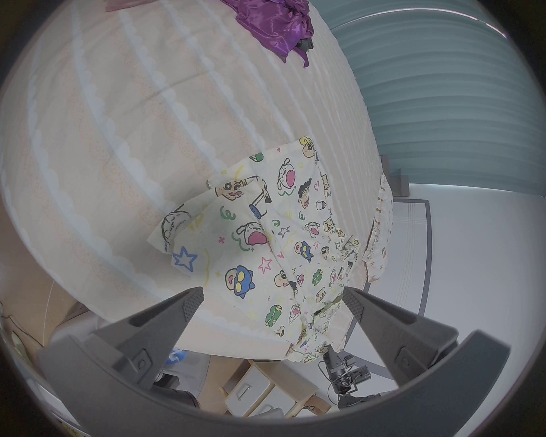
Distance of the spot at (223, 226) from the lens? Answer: 6 in
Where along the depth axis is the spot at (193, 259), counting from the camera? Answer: 5 in
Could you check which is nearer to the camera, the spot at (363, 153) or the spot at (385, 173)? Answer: the spot at (363, 153)
